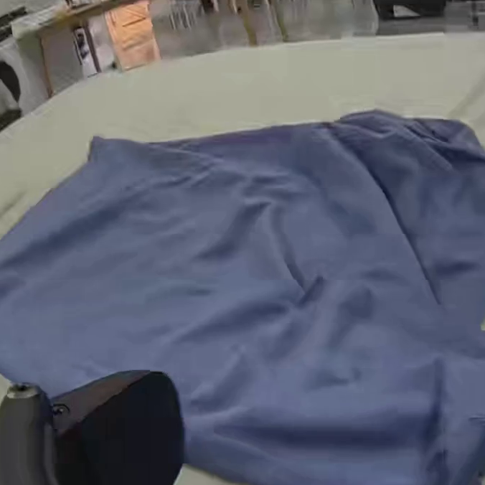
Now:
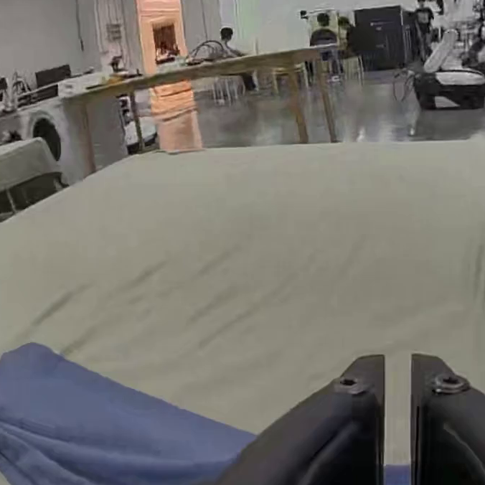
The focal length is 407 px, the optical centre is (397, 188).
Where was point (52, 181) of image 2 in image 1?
[12, 117]
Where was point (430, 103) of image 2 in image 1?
[388, 13]
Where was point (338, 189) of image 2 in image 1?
[268, 81]
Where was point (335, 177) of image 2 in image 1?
[268, 72]
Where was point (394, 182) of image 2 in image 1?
[322, 72]
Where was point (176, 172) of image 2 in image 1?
[123, 86]
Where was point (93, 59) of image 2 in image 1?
out of view
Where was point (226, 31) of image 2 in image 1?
out of view
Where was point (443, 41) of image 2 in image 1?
out of view
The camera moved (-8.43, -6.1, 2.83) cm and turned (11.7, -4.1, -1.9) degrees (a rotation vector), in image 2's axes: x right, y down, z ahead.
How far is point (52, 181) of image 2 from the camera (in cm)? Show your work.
In image 1: (12, 117)
Lens distortion: too large to triangulate
Depth ≈ 166.2 cm
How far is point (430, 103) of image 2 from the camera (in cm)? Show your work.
In image 1: (388, 13)
Lens distortion: too large to triangulate
Depth ≈ 385.6 cm
